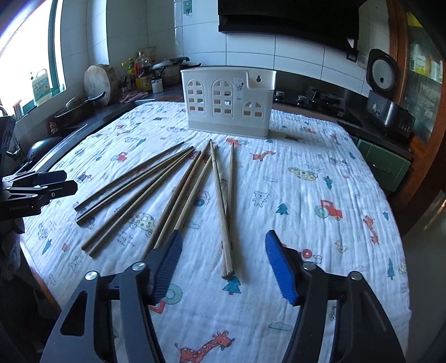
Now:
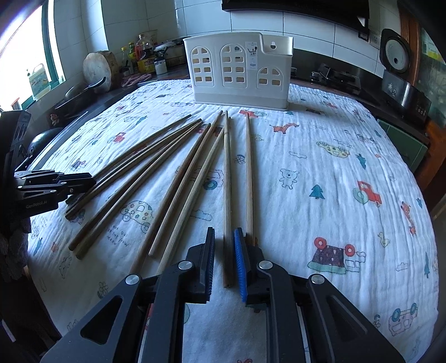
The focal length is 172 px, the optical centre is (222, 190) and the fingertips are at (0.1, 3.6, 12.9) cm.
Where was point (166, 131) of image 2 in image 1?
[163, 155]
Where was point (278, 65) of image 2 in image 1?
[261, 99]
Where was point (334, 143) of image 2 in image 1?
[304, 168]
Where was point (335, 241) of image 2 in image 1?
[294, 246]
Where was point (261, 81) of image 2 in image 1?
[245, 113]
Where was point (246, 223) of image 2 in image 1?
[224, 231]
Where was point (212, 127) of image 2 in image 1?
[202, 155]
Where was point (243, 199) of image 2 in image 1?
[223, 213]
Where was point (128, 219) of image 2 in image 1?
[135, 227]
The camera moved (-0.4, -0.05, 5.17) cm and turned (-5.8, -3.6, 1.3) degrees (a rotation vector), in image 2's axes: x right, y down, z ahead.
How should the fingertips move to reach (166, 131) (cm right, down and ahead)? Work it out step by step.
Match in image 1: (163, 155)
Lens distortion: small
Corrected for the turn = (163, 155) rotated by (5.8, 3.6, -1.3) degrees = (173, 139)
Disparity in y = 139 - 131 = 8 px, too small to triangulate
Depth by eye ≈ 24.4 cm
Right of the camera ≈ -8.6 cm
Down from the camera ≈ -8.9 cm
Offset = (right, down, depth) - fingertips = (-8.6, -8.9, 24.4) - (0.1, 3.6, 12.9) = (-8.7, -12.5, 11.5) cm
Would closing now pinch that exact spot? no
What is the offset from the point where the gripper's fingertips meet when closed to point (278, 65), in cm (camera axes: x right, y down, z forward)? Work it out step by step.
Match in image 1: (261, 99)
Lens distortion: too large to triangulate
Depth by eye ≈ 21.2 cm
Right of the camera ≈ 9.0 cm
Down from the camera ≈ -20.1 cm
Offset = (right, down, depth) - fingertips = (9.0, -20.1, 21.2) - (0.1, 3.6, 12.9) = (8.9, -23.7, 8.3) cm
Would closing now pinch that exact spot? no
